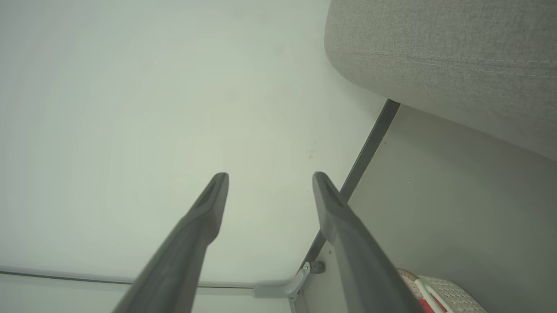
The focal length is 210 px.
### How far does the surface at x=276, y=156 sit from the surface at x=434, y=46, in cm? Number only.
46.0

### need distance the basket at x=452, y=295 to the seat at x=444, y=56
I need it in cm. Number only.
38.5

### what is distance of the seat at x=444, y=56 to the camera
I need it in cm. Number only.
17.6

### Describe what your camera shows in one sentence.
My two grey gripper fingers are open over a plain pale surface with a dark edge, with a rounded grey fabric-covered object at the upper right and part of a pale woven-looking basket with red and white items at the bottom right.

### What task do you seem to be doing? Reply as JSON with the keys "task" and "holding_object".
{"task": "unclear; the open gripper is over a mostly bare pale surface", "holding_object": false}

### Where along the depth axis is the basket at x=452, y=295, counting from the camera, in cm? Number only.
34.3

